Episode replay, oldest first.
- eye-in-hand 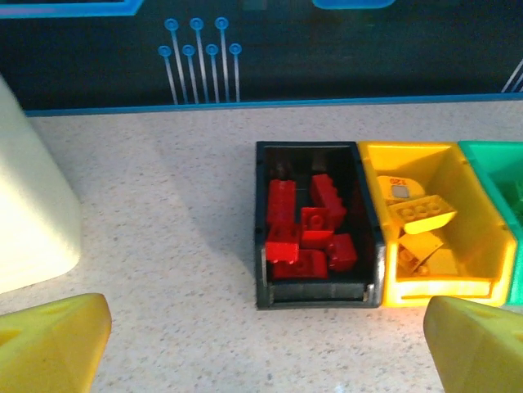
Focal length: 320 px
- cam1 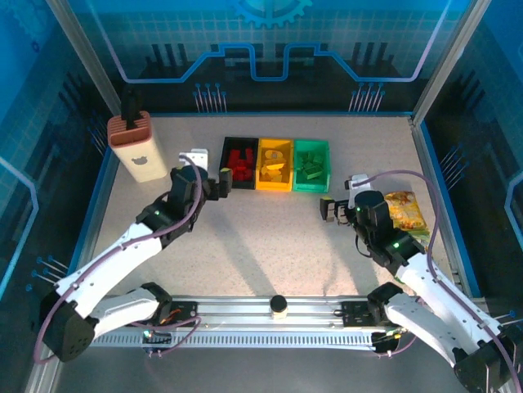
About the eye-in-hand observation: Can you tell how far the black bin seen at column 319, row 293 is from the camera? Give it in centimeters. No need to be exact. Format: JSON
{"value_cm": 30}
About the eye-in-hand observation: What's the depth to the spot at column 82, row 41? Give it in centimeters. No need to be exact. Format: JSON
{"value_cm": 47}
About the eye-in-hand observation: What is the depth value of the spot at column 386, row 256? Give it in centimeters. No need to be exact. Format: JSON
{"value_cm": 29}
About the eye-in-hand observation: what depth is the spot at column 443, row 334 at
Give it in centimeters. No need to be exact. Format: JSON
{"value_cm": 8}
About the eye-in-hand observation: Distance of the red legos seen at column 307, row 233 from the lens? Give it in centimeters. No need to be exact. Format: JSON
{"value_cm": 34}
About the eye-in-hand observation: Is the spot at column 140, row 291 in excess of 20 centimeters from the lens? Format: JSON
{"value": true}
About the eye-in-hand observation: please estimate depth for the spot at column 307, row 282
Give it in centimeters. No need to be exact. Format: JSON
{"value_cm": 30}
